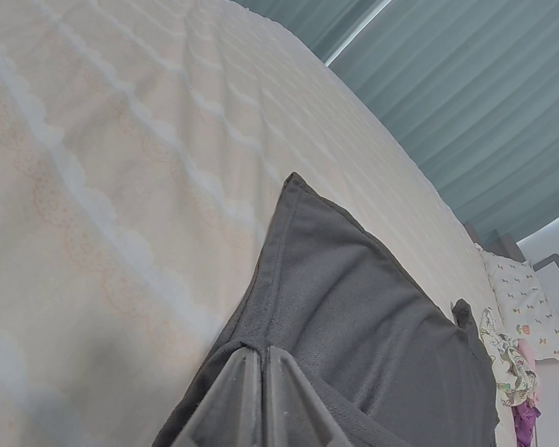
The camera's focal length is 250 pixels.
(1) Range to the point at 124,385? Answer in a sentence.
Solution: The point at 124,385 sits 8.1 centimetres from the camera.
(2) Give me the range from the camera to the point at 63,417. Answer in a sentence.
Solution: Looking through the camera, the point at 63,417 is about 5.8 centimetres away.
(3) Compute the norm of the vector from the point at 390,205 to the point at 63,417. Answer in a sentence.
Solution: The estimated distance from the point at 63,417 to the point at 390,205 is 48.4 centimetres.
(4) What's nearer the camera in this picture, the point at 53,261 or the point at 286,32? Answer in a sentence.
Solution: From the camera's viewpoint, the closer of the point at 53,261 and the point at 286,32 is the point at 53,261.
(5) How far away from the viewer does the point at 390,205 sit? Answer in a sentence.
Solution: Looking through the camera, the point at 390,205 is about 43.9 centimetres away.
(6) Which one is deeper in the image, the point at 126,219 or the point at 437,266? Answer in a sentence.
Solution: Looking at the point at 437,266 and the point at 126,219, the one further back is the point at 437,266.
